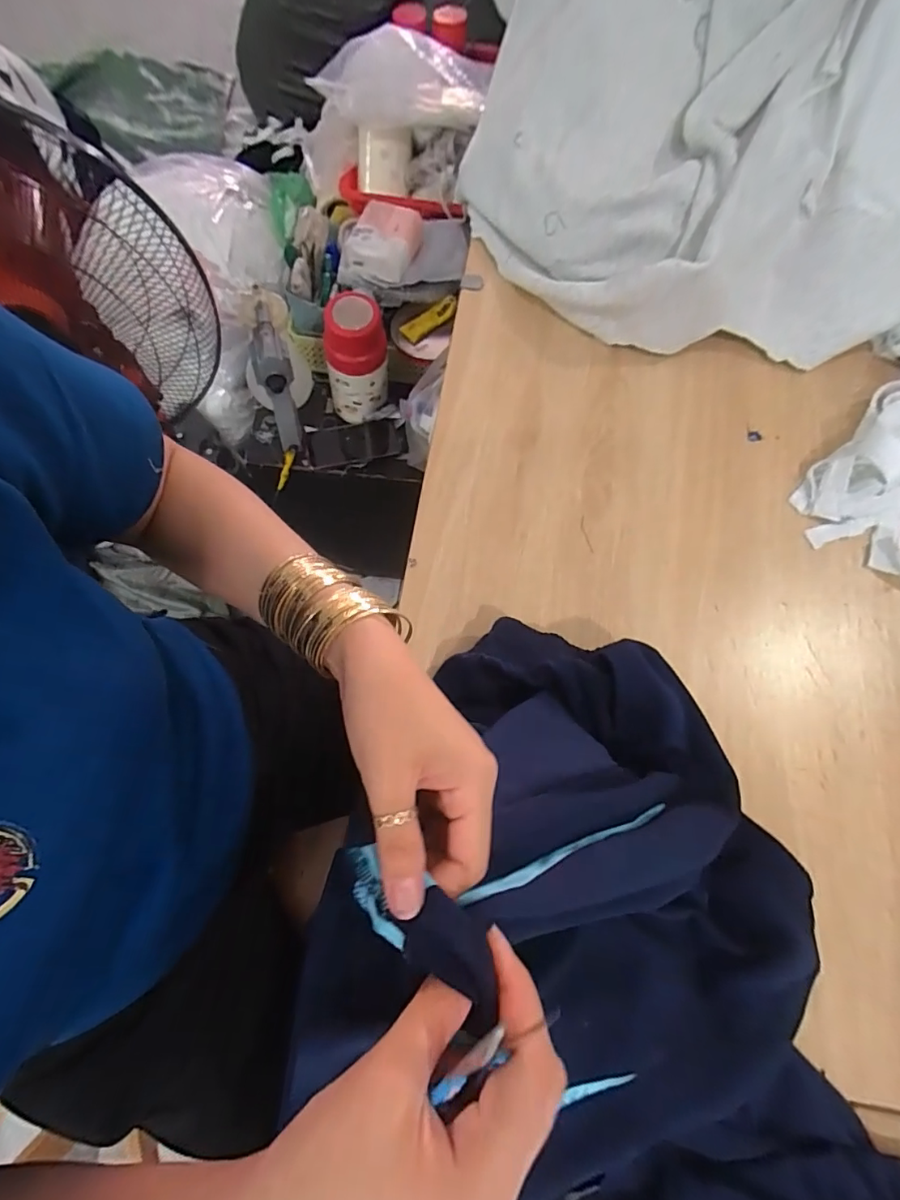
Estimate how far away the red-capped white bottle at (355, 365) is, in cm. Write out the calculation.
Edge pixels: (355, 291), (355, 423)
Actual size ≈ 21.5 cm
Size in the image = 423 − 291 = 132 px
Focal length ≈ 500 px
Depth = focal length × actual size ÷ size in the image = 500 × 21.5 ÷ 132 = 81.4 cm
